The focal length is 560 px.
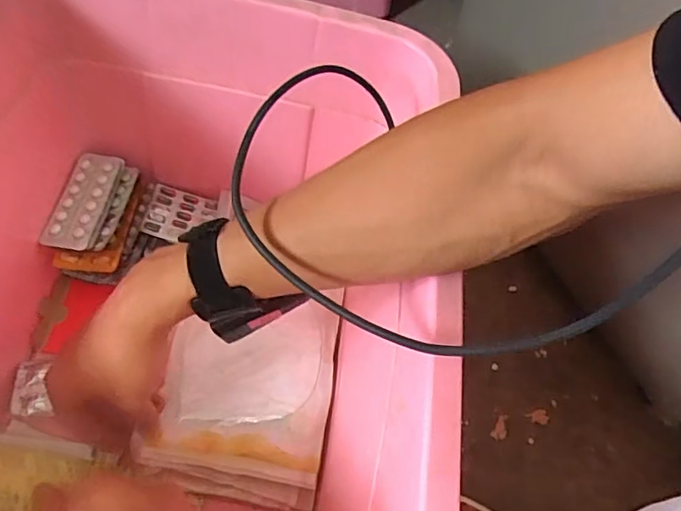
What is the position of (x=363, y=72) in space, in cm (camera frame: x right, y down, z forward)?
(1.8, -14.4, 43.7)

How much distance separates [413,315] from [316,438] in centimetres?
19.1

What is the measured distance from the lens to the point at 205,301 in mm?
323

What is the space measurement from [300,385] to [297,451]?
0.053 metres

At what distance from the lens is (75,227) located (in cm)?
47.9

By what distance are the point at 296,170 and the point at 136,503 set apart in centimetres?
32.4

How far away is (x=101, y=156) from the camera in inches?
20.32

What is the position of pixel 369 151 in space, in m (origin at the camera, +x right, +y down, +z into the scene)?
(0.015, -0.054, 0.289)

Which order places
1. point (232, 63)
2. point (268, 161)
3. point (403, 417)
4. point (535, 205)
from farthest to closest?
point (268, 161), point (232, 63), point (403, 417), point (535, 205)

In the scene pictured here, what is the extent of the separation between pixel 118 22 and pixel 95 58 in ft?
0.136

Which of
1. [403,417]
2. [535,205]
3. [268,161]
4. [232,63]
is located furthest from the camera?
[268,161]

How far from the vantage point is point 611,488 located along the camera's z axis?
504 millimetres

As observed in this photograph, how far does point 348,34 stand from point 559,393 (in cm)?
38.4

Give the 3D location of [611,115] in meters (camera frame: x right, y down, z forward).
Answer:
(0.104, -0.054, 0.215)

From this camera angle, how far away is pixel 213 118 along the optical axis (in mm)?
491

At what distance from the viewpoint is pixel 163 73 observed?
1.497 feet

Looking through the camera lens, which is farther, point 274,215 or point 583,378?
point 583,378

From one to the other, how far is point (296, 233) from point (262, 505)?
26.1cm

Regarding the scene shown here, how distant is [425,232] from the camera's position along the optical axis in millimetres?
276

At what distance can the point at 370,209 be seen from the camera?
11.04 inches

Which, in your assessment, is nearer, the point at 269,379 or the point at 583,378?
the point at 269,379

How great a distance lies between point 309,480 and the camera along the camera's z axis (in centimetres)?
44.2
